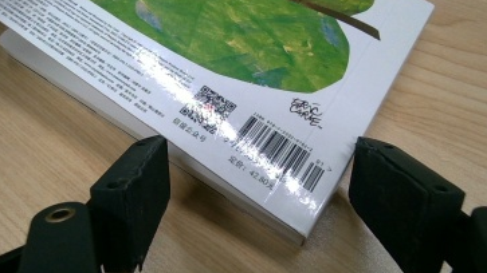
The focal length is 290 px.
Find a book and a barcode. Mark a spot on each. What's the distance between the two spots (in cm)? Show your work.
Book: at (248, 70), depth ≈ 11.0 cm
Barcode: at (209, 109), depth ≈ 10.3 cm
Difference across the image ≈ 2.1 cm
Depth difference = 11.0 - 10.3 = 0.7 cm
Distance = √(difference across the image² + depth difference²) = √(2.1² + 0.7²) = 2.2 cm
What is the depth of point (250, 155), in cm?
9.7
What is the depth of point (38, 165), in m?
0.121
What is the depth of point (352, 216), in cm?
10.4
